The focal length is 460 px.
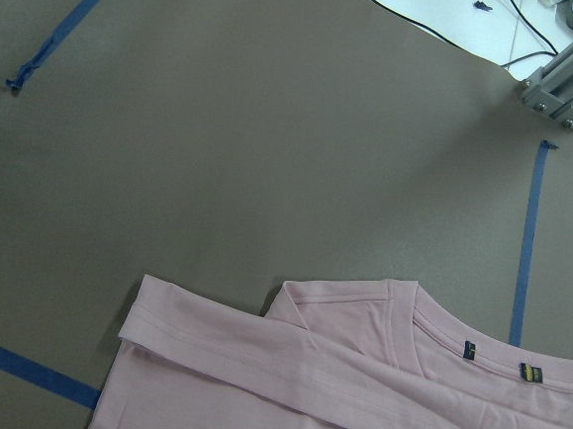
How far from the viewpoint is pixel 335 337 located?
30.3 cm

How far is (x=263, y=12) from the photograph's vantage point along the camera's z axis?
1.306 feet

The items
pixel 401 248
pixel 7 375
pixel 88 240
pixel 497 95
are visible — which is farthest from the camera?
pixel 497 95

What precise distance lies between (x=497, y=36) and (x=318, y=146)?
444mm

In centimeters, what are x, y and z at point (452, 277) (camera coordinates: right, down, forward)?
(12.5, 4.7, 34.5)

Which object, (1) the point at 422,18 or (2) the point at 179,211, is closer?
(2) the point at 179,211

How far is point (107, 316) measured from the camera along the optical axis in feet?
0.89

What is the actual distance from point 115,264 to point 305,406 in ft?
0.47

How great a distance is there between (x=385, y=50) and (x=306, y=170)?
0.16 m

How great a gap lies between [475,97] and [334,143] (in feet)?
0.53

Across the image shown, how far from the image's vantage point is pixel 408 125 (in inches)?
15.48

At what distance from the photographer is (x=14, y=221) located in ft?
0.91

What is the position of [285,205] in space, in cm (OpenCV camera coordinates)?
(-0.1, -0.7, 33.2)

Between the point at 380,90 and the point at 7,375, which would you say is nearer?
the point at 7,375

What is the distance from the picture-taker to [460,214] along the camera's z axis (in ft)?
1.21

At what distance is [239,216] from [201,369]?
10.3 cm

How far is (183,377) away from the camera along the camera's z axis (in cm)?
26.9

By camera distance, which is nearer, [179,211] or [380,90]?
[179,211]

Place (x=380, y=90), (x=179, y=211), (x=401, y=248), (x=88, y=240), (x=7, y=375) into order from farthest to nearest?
1. (x=380, y=90)
2. (x=401, y=248)
3. (x=179, y=211)
4. (x=88, y=240)
5. (x=7, y=375)

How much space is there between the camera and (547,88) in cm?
41.6

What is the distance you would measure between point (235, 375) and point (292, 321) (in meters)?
0.05

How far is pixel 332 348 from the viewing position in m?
0.29

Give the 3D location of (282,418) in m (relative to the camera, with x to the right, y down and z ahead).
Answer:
(-0.002, 0.121, 0.272)
